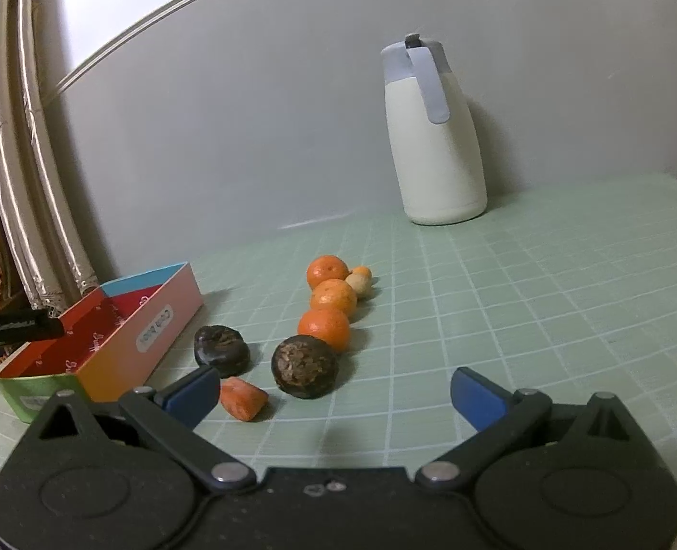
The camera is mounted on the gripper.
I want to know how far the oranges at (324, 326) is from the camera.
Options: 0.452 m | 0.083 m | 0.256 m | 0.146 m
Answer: 0.256 m
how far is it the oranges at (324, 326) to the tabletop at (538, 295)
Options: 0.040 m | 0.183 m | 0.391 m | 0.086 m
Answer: 0.183 m
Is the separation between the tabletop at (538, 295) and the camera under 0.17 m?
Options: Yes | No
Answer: No
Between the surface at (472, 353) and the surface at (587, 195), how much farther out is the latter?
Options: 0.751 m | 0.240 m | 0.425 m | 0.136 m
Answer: 0.240 m
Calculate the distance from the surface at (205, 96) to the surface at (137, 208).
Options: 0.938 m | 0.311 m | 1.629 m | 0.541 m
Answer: 0.311 m
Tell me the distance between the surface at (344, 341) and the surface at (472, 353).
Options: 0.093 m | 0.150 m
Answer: 0.093 m
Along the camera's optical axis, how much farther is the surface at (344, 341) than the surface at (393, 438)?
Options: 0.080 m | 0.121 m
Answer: 0.080 m
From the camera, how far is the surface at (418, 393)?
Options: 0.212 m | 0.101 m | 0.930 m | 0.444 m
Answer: 0.212 m
